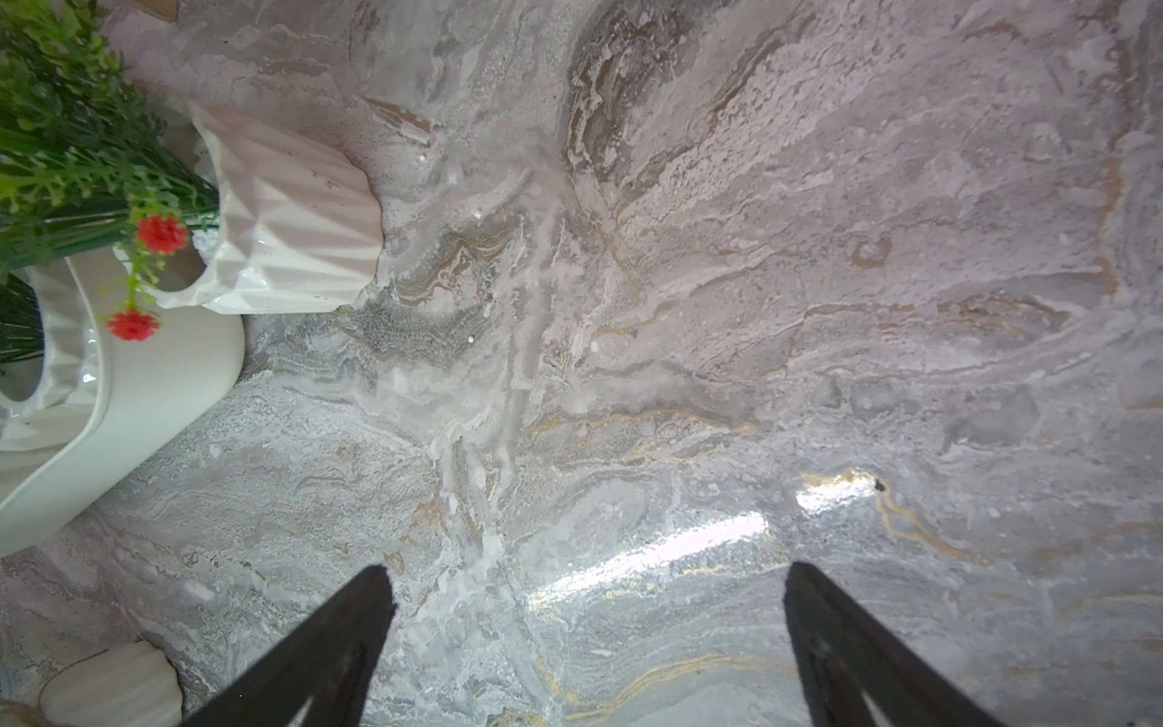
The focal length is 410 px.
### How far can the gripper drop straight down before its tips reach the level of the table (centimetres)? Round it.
roughly 11 centimetres

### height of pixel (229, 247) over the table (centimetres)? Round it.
roughly 8 centimetres

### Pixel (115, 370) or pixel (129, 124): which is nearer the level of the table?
pixel (115, 370)

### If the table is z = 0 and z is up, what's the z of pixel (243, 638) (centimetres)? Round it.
roughly 0 centimetres

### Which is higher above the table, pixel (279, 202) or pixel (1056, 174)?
pixel (279, 202)

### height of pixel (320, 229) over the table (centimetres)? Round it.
roughly 4 centimetres

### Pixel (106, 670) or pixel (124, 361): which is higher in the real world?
pixel (124, 361)

